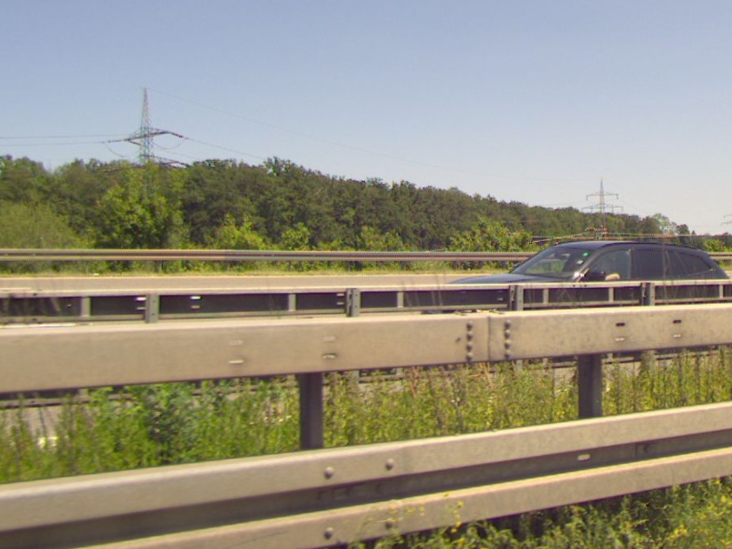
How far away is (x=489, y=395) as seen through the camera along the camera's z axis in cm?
526

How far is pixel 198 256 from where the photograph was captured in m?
31.1

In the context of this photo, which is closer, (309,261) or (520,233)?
(309,261)

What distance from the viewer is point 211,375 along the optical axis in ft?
9.87

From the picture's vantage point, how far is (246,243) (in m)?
31.3

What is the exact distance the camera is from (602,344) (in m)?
3.62

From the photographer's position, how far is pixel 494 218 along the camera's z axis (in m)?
38.2

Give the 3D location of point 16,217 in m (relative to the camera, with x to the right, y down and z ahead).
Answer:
(-10.92, -1.79, 29.02)

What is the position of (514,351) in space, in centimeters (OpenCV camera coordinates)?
(61, 30, 348)

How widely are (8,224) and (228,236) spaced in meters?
6.80

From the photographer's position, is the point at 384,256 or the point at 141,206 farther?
the point at 384,256

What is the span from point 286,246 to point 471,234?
11.9 m

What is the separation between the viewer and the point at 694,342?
3851mm

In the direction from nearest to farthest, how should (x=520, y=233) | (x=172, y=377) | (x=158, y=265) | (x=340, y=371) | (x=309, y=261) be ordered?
(x=172, y=377), (x=340, y=371), (x=158, y=265), (x=309, y=261), (x=520, y=233)

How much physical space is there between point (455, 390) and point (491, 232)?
31.0 metres

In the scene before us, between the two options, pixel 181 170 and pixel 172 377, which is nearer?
pixel 172 377

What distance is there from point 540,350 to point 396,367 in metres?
0.65

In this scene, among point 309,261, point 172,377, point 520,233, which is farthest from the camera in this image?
point 520,233

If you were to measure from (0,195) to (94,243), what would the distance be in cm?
729

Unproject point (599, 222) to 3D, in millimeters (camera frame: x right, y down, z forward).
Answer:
(21618, -4595, 77209)

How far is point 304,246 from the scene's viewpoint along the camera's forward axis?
2801 cm

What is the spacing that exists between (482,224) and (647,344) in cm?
3423

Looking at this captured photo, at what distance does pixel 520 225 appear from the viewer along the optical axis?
123ft
